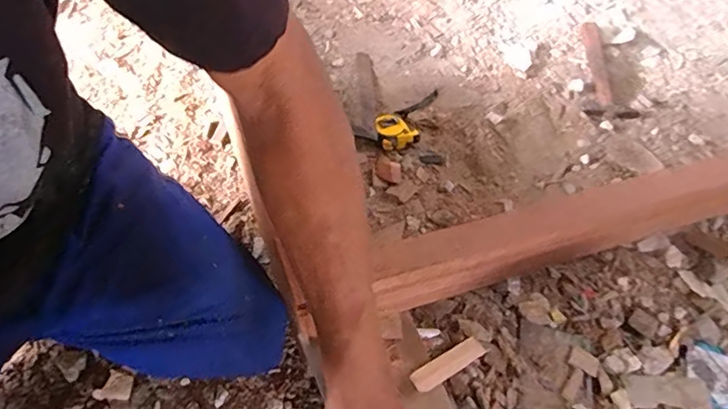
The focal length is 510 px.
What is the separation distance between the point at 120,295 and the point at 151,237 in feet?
0.213

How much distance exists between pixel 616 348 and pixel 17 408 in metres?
0.744

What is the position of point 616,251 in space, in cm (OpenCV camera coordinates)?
(36.0, 6.5, 78.6)

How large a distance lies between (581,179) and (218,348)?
25.22 inches

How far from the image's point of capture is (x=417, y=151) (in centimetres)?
88.4

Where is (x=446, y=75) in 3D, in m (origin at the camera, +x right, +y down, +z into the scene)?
(0.159, -0.259, 1.022)

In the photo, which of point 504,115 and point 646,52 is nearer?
point 504,115

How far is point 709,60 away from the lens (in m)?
1.134

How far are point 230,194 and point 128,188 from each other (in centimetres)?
29.7

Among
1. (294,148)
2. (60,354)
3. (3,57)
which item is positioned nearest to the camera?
(3,57)

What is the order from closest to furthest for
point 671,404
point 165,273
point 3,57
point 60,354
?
point 3,57, point 165,273, point 60,354, point 671,404

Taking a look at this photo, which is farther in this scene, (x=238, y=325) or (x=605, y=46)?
(x=605, y=46)

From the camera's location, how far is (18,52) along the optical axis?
0.213 metres

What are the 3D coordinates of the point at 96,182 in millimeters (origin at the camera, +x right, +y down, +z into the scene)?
(-273, -23, 485)

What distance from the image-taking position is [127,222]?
495 millimetres

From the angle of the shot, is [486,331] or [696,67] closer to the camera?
[486,331]

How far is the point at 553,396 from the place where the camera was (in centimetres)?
64.3

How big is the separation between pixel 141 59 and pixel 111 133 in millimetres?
544

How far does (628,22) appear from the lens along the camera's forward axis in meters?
1.191

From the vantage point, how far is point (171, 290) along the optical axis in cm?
50.7

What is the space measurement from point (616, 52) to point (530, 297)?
2.202 ft

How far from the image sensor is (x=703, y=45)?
117.1 cm

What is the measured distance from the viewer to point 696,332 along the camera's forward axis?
721 millimetres
